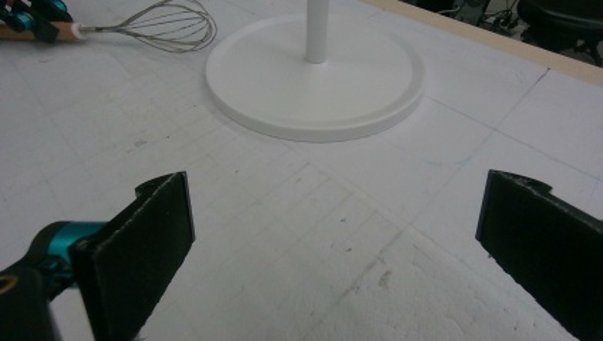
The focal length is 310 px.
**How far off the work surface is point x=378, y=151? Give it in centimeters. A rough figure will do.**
0

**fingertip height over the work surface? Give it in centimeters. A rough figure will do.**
8

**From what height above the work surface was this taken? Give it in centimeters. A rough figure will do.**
16

